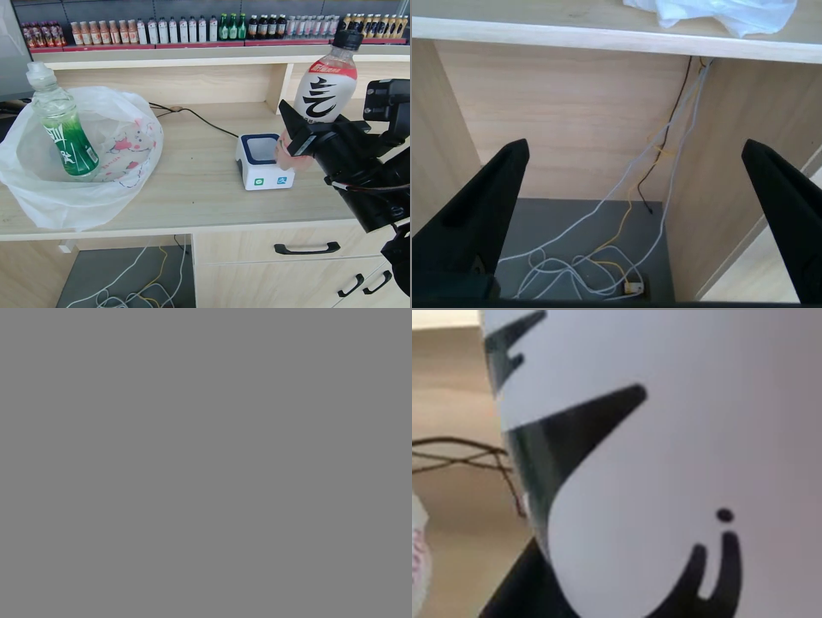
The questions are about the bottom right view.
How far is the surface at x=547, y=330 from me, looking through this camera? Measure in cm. 5.9
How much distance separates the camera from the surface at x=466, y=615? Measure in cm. 41.1
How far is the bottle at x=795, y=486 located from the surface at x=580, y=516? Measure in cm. 2.2
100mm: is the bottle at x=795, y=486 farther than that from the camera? No
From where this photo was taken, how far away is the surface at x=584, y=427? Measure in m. 0.060
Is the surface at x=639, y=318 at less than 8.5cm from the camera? Yes
